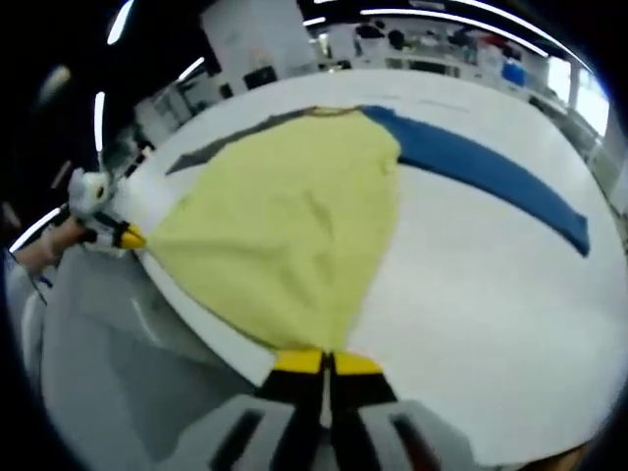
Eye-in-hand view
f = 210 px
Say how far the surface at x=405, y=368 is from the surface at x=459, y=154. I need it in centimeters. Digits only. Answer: 26.9
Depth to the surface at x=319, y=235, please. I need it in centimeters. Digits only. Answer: 18.1
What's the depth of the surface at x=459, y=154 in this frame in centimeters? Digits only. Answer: 21.2
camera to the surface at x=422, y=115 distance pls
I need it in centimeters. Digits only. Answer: 29.7
